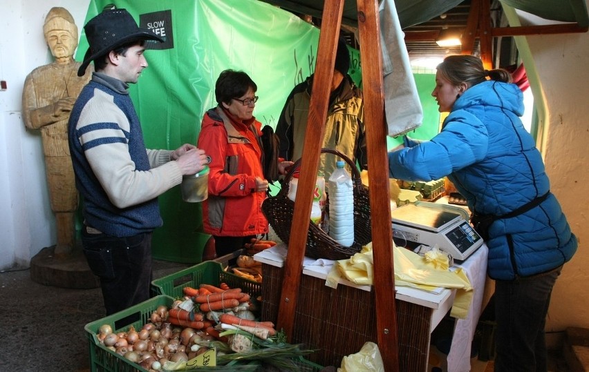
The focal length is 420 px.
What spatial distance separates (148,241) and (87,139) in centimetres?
59

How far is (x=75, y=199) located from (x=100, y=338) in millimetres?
2820

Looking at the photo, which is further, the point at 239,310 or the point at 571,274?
the point at 571,274

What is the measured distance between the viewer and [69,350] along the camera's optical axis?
281 centimetres

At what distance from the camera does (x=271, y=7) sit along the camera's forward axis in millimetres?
4645

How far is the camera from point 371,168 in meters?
1.38

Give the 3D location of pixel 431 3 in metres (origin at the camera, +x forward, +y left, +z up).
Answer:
(2.87, -0.93, 1.24)

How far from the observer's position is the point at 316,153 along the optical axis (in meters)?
1.44

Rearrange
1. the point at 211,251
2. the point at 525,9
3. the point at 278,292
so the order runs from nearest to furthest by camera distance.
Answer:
1. the point at 278,292
2. the point at 525,9
3. the point at 211,251

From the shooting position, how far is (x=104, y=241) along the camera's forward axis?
189 cm

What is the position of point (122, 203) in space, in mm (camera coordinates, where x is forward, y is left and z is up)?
(1746, 711, -72)

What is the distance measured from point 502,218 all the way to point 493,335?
1338 millimetres

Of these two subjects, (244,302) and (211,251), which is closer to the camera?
(244,302)

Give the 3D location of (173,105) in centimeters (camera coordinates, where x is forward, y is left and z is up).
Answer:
(402, 115, 77)

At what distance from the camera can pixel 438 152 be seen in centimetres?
173

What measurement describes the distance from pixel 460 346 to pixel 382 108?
3.79 ft

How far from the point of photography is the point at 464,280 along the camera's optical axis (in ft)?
5.08

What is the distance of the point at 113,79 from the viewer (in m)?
1.80

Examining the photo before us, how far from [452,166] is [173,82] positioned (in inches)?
117

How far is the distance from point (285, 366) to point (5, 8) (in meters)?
4.11

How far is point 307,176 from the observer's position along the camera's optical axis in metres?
1.46

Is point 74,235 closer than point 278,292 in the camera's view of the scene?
No

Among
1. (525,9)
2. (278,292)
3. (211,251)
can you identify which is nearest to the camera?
(278,292)
